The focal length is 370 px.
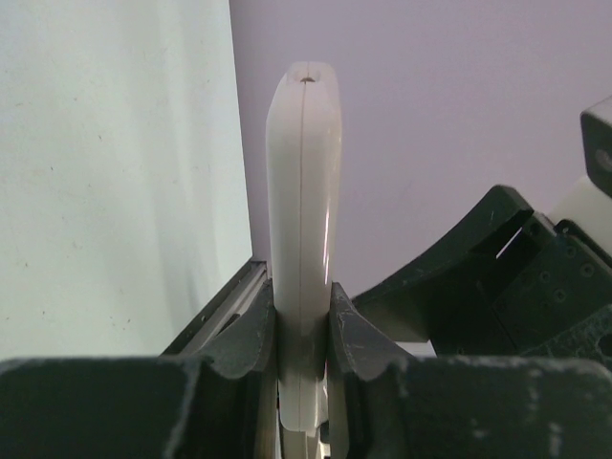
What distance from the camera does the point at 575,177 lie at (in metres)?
0.635

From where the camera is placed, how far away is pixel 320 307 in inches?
4.48

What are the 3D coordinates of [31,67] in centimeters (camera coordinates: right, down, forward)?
(-17.6, -10.4, 23.4)

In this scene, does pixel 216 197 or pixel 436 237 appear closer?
pixel 216 197

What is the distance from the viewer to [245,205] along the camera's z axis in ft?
2.195

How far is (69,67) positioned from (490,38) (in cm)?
61.9

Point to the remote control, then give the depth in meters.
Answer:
(303,191), 0.093 meters

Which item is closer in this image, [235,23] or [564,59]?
[564,59]

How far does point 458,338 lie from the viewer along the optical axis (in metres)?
0.208

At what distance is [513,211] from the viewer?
175 millimetres

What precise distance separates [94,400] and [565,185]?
2.530 feet

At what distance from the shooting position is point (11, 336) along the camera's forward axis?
216mm

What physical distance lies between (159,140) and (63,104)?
0.126m

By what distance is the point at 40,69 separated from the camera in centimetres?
24.1

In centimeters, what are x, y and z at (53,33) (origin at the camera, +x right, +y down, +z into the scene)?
(-17.4, -13.5, 25.2)

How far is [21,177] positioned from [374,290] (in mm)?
221

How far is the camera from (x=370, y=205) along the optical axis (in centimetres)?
71.1
